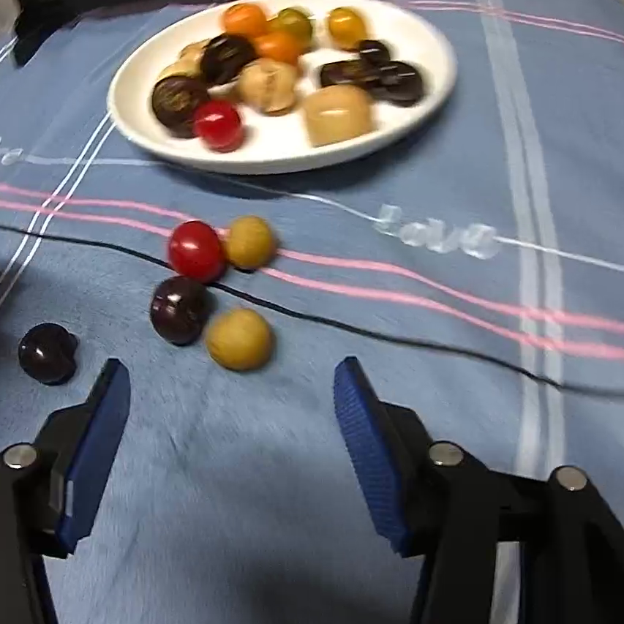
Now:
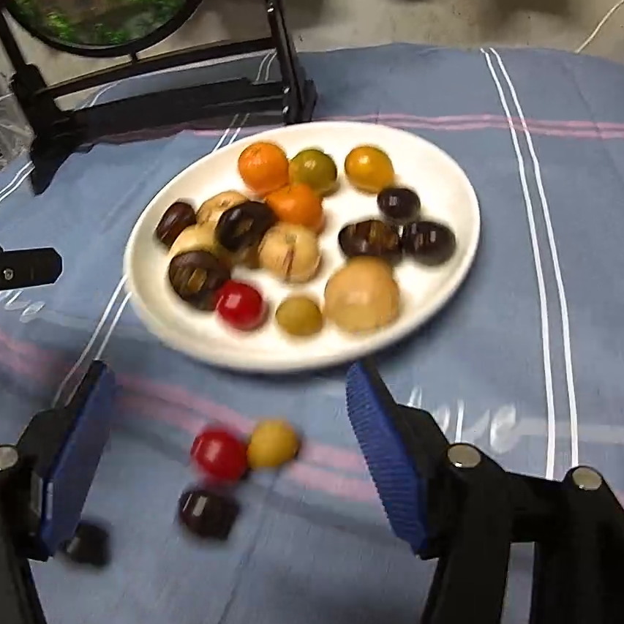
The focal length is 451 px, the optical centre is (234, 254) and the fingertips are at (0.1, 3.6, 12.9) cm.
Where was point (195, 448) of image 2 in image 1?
[171, 242]
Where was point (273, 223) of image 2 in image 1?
[254, 59]
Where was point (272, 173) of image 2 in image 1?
[253, 24]
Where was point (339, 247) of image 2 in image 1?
[316, 82]
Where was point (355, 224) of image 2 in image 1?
[333, 63]
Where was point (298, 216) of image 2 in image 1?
[278, 55]
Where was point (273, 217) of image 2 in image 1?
[253, 54]
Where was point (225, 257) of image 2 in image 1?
[207, 83]
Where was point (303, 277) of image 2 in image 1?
[280, 107]
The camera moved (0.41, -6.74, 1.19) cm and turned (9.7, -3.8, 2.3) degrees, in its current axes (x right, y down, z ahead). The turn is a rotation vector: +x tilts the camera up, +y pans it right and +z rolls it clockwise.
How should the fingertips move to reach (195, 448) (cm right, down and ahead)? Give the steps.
In image 1: (171, 242)
Lens distortion: too large to triangulate
Estimated depth ≈ 21.8 cm
Right of the camera ≈ -2.0 cm
Down from the camera ≈ 10.1 cm
Offset = (right, down, depth) - fingertips = (-2.0, 10.1, 21.8) - (0.1, 3.6, 12.9) = (-2.1, 6.5, 8.9) cm
Between the fingers? no
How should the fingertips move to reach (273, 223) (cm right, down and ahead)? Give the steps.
In image 1: (254, 59)
Lens distortion: too large to triangulate
Estimated depth ≈ 29.8 cm
Right of the camera = (x - centre x) * depth / focal length = (273 - 234) * 29.8 / 451 = 2.6 cm
Down from the camera = (y - centre y) * depth / focal length = (223 - 254) * 29.8 / 451 = -2.0 cm
Offset = (right, down, depth) - fingertips = (2.6, -2.0, 29.8) - (0.1, 3.6, 12.9) = (2.5, -5.6, 16.9) cm
Between the fingers? no
